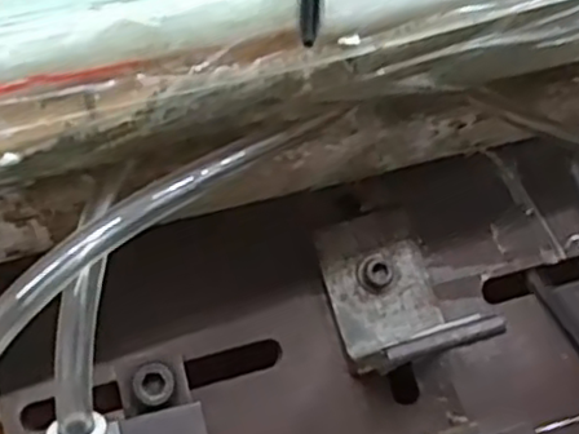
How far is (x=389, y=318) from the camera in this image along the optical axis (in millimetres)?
270

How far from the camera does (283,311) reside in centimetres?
27.3

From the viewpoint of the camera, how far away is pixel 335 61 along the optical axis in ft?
0.660

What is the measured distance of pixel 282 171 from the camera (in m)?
0.300

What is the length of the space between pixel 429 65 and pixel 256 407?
121 mm

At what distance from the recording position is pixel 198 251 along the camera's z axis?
29.6 cm

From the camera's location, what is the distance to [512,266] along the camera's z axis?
28.7 cm

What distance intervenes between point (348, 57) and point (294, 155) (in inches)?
4.04

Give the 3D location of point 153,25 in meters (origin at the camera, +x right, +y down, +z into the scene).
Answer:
(-0.031, -0.044, 0.185)

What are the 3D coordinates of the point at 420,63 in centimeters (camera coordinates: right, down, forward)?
(3.4, -4.0, 21.4)

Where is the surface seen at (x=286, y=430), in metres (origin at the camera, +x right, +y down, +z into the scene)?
(-0.001, 0.068, 0.264)

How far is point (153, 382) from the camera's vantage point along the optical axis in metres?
0.236

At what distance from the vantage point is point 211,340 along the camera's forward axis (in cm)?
26.6

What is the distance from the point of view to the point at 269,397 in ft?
0.871
